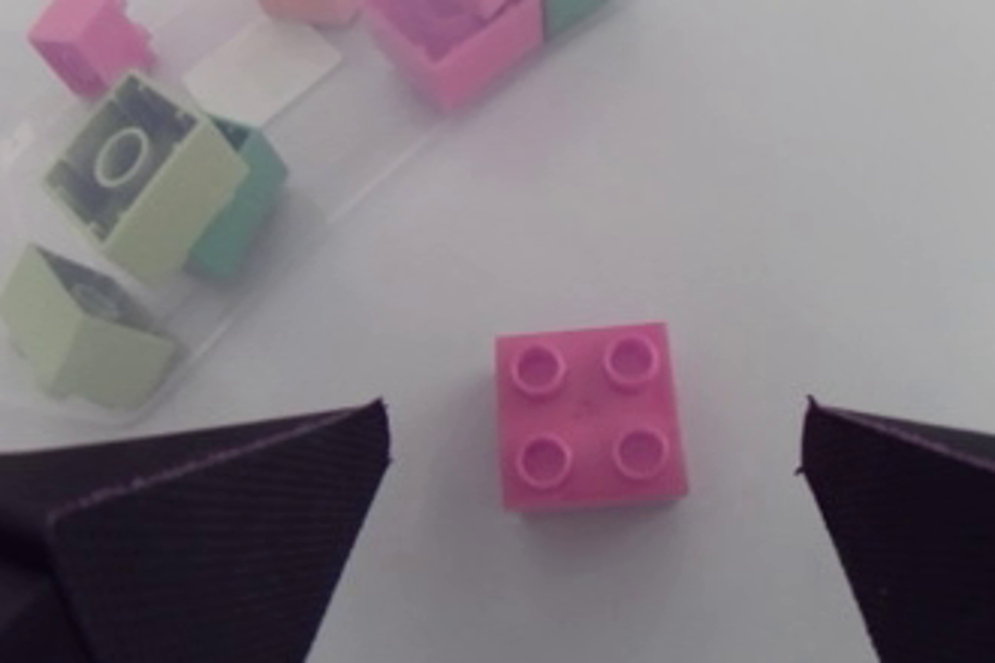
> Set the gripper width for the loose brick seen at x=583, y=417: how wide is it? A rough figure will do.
31mm
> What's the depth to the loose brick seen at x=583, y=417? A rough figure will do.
114mm
